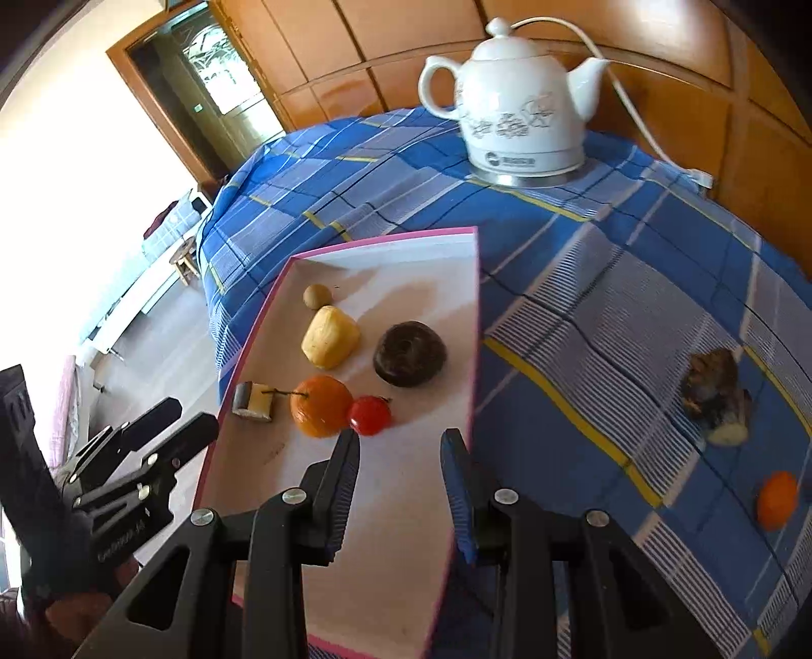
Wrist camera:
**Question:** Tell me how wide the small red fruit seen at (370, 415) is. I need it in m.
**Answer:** The small red fruit seen at (370, 415): about 0.025 meters.

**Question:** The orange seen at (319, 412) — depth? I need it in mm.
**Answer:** It's 183 millimeters away.

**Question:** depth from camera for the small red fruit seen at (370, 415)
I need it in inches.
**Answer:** That's 7.1 inches.

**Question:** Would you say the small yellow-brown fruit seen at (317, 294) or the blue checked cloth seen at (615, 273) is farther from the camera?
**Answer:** The small yellow-brown fruit sits farther back.

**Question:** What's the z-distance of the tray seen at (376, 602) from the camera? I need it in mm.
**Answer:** About 139 millimeters from the camera.

